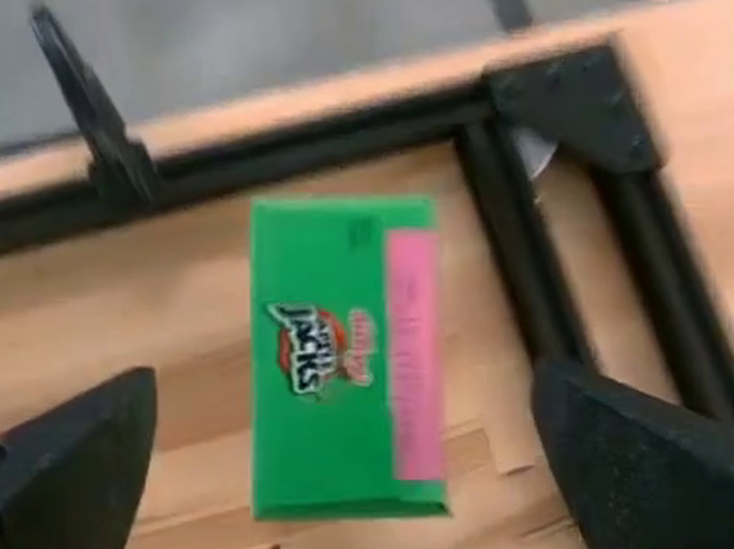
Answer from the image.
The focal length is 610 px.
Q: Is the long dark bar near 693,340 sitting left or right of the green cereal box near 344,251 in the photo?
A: Right
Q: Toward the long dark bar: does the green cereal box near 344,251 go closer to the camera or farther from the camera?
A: Farther
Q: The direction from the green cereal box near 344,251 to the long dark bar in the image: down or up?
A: Down
